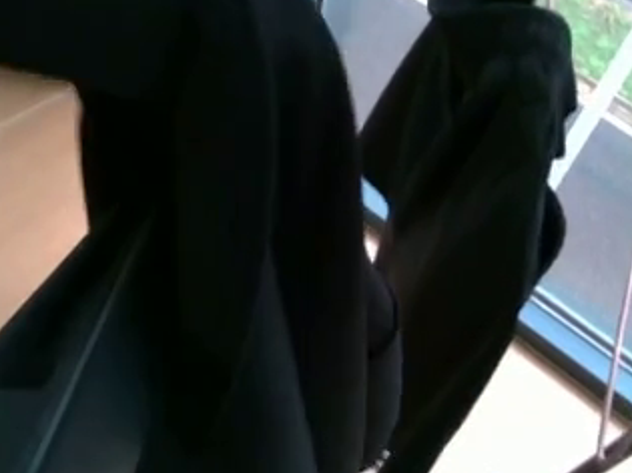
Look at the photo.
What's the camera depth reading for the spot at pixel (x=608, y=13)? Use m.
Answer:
1.0
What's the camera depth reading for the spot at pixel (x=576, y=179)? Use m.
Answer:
1.3
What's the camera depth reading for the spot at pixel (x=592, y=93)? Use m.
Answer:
1.1
